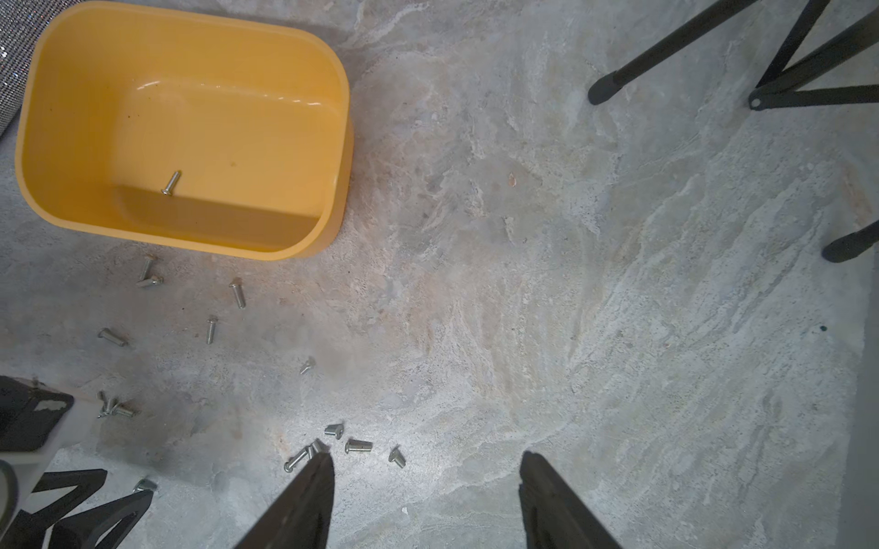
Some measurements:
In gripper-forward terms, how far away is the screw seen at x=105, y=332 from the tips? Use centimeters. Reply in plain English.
Close to 18.3 centimeters.
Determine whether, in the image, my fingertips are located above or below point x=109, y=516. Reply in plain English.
The fingertips appear above point x=109, y=516 in the image.
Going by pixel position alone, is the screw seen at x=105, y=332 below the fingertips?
No.
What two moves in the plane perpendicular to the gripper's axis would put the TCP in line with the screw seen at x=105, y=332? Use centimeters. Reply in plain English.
Move the gripper 31.0 centimeters to the left and 7.7 centimeters down.
